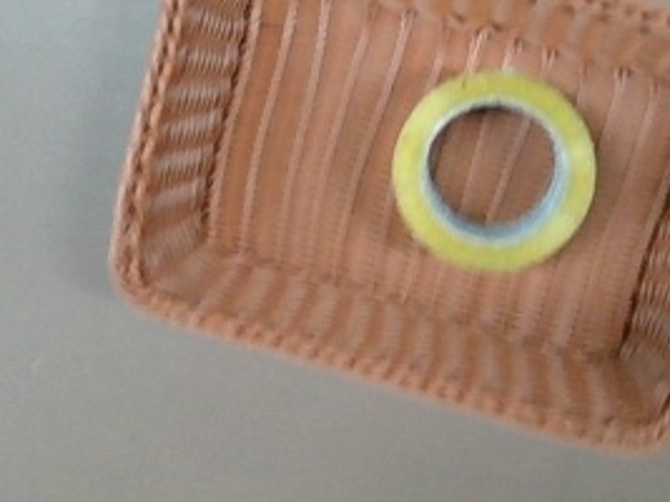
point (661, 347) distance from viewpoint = 56cm
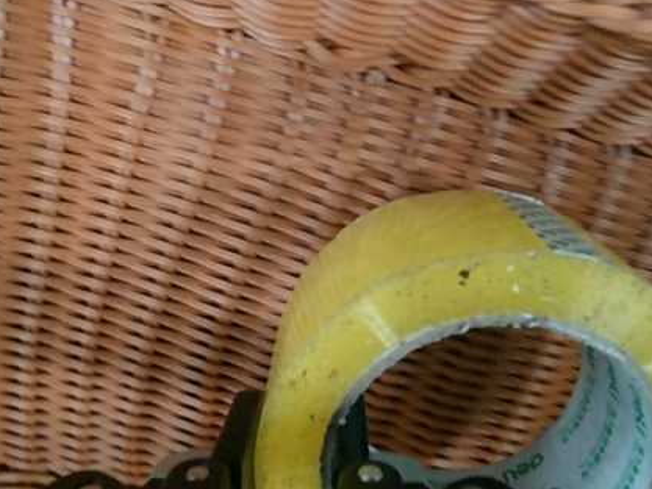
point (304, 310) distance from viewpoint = 15cm
